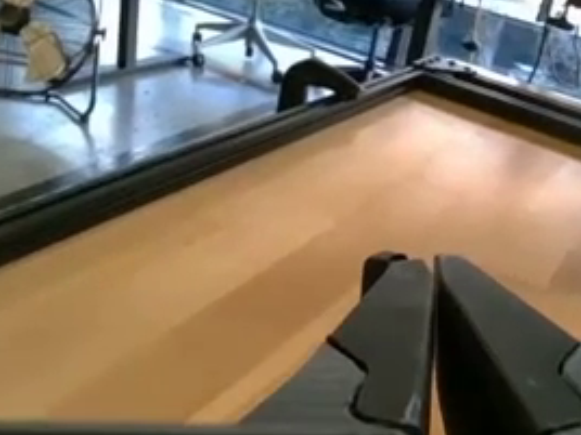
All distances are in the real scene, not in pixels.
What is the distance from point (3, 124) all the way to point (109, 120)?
31.0 cm

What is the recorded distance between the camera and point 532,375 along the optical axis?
2.65 inches

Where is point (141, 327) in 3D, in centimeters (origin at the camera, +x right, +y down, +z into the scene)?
(-7.4, 5.5, 36.6)

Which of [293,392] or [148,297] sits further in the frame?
[148,297]

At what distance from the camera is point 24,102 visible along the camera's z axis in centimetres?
230.1

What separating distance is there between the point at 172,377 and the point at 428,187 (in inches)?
11.92

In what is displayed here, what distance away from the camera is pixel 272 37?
10.226 ft

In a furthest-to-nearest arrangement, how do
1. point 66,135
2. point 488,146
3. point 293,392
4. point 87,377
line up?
point 66,135
point 488,146
point 87,377
point 293,392

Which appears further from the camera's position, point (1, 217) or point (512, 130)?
point (512, 130)

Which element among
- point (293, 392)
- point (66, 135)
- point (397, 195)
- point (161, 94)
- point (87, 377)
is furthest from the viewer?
point (161, 94)

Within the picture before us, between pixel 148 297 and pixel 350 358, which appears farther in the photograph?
pixel 148 297

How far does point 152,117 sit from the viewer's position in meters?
2.359

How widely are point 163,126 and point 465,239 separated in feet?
6.310

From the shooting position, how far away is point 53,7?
2185mm

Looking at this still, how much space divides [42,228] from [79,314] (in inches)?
2.97

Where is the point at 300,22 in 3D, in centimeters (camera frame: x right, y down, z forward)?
(4.7, -87.5, 309.5)

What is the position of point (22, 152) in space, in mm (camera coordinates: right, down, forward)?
(-743, -186, 2015)

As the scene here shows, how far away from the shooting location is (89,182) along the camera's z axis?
0.459 metres

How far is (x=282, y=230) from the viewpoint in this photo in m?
0.475

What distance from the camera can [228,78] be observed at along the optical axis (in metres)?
2.834

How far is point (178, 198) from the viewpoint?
491 millimetres

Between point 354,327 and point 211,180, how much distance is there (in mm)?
449

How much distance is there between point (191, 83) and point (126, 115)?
0.443 metres
